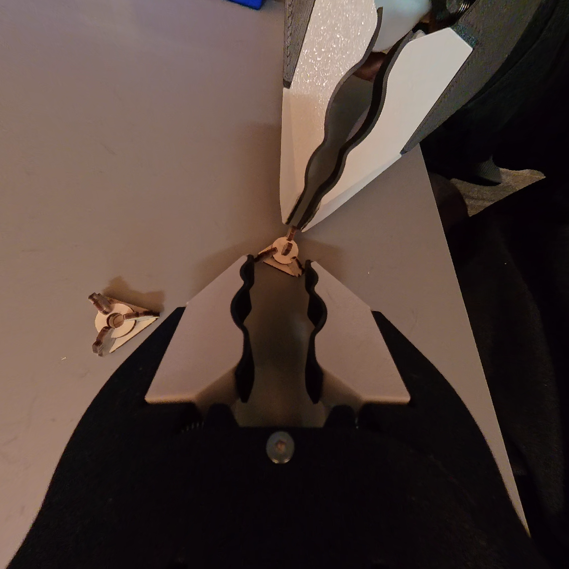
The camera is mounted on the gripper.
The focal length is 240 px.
[request] Depth estimate for the point at (319,129), please.
Options: 160 millimeters | 75 millimeters | 110 millimeters
[reply] 110 millimeters
[request] distance from camera to the point at (476,183)?
Options: 1305 millimeters | 366 millimeters | 194 millimeters | 691 millimeters
[reply] 366 millimeters
[request] Let me know the depth of the point at (558,47).
Options: 190 millimeters | 333 millimeters
[reply] 190 millimeters
[request] Judging by depth only, is the point at (167,355) nearer to the viewer than the point at (138,492)?
Options: Yes | No
[reply] No
[request] Of the point at (299,516) and the point at (226,212), which is a longer way from the camera?
Options: the point at (226,212) | the point at (299,516)
[reply] the point at (226,212)
